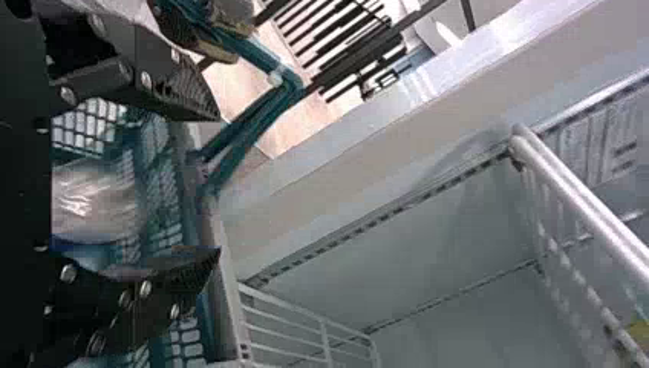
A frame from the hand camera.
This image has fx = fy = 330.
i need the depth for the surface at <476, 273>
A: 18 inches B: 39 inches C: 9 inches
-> A
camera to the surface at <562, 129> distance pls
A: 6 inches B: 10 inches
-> B
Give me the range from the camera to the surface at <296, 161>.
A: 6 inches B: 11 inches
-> B
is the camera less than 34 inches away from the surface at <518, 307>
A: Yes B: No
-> A
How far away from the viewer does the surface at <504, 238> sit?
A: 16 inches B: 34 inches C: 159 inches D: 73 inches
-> A
